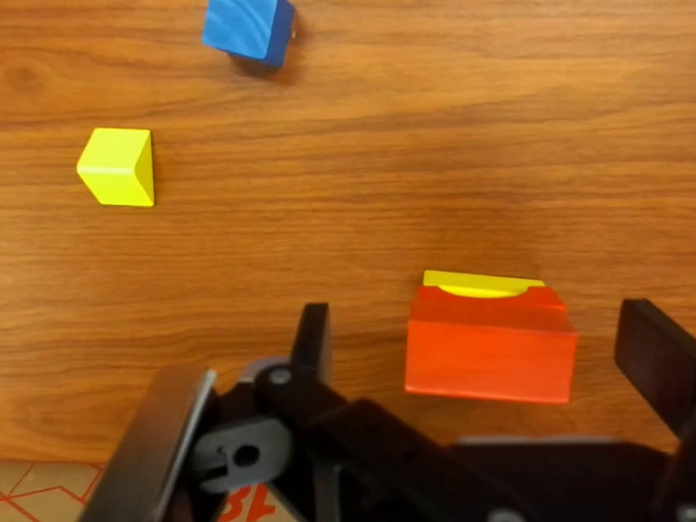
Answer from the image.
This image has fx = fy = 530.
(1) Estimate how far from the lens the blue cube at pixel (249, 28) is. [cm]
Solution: ~24.1 centimetres
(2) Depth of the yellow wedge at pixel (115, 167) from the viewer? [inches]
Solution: ~10.7 inches
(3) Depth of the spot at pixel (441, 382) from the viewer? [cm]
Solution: ~20.2 centimetres
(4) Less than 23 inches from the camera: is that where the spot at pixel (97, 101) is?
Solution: yep
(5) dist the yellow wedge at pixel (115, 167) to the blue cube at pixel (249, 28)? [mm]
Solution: ~96 millimetres
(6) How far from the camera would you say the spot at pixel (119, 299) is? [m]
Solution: ~0.314 metres
